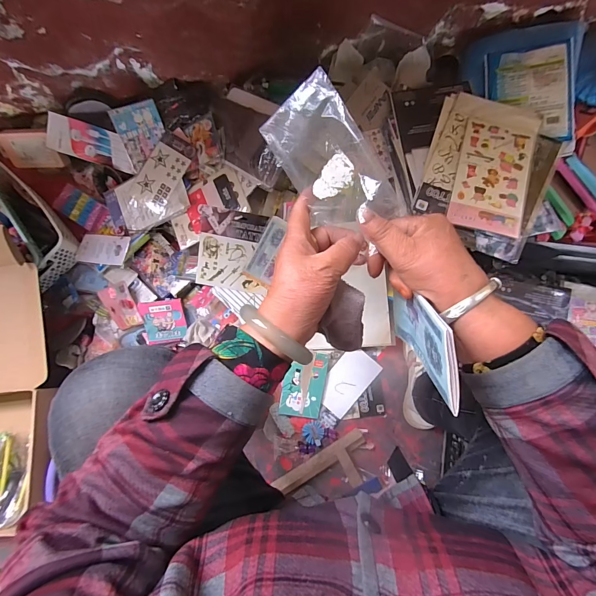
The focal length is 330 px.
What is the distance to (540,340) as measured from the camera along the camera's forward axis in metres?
0.229

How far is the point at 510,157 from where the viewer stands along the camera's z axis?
2.008 feet

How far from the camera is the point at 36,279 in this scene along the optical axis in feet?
2.144

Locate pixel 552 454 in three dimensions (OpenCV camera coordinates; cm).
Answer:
(17.3, 10.6, 22.7)

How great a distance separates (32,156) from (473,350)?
1003mm

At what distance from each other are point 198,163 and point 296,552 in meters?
0.729

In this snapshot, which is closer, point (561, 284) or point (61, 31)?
point (61, 31)

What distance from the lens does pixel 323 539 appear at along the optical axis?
242 millimetres

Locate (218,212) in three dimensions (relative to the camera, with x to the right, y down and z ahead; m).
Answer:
(-0.163, -0.176, 0.689)

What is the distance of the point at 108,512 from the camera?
0.231 m

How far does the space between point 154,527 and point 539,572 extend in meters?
0.270

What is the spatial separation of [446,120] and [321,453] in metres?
0.722

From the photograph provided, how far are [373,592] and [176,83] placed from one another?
0.899 metres

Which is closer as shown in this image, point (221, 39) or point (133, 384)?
point (133, 384)

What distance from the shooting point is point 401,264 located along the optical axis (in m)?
0.260

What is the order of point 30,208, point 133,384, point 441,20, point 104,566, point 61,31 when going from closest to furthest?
point 104,566
point 133,384
point 61,31
point 441,20
point 30,208

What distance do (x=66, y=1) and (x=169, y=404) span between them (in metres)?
0.708

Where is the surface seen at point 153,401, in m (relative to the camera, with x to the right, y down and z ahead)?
(-0.111, 0.079, 0.256)

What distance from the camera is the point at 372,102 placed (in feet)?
2.206

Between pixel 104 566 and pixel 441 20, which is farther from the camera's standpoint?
pixel 441 20

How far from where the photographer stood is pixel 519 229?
0.578 meters

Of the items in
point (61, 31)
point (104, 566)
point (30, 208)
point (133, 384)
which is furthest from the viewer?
point (30, 208)

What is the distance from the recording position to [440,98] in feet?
2.173
